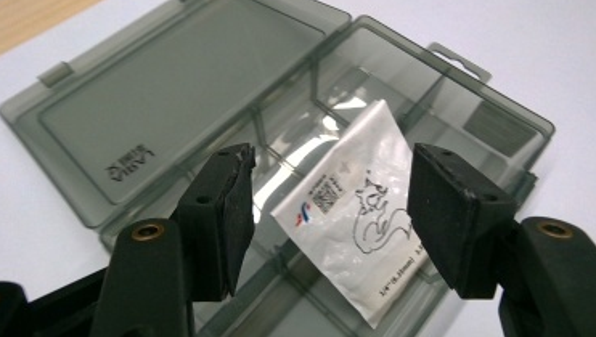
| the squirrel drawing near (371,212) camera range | 0.166 m |
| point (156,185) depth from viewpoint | 0.170 m |
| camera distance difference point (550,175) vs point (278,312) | 0.033 m |
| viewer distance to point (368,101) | 0.236 m |
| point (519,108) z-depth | 0.184 m |
